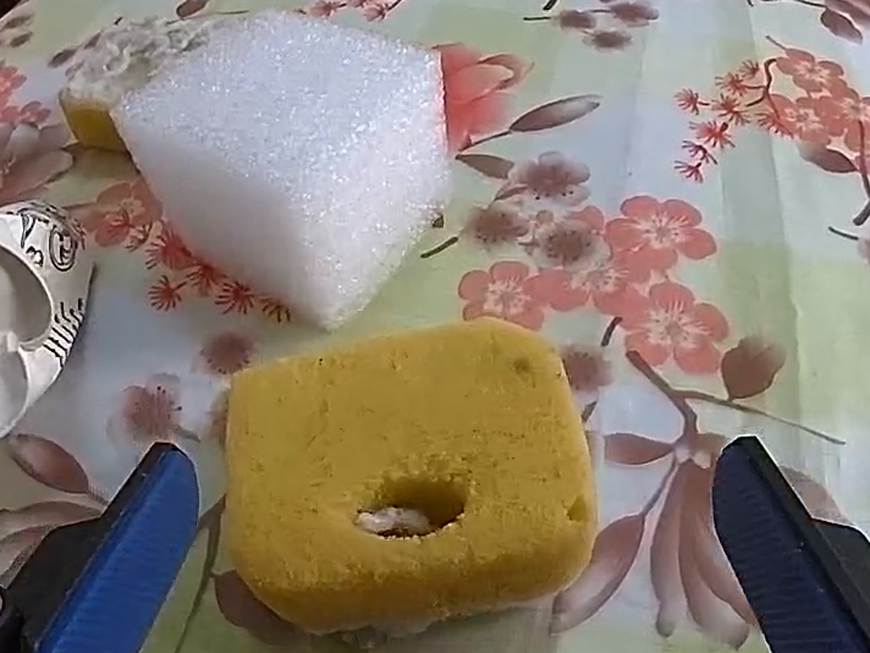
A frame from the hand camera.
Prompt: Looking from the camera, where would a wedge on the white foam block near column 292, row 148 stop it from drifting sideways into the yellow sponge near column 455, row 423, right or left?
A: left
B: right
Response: B

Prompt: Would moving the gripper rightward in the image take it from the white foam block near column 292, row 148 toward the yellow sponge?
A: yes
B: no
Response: A

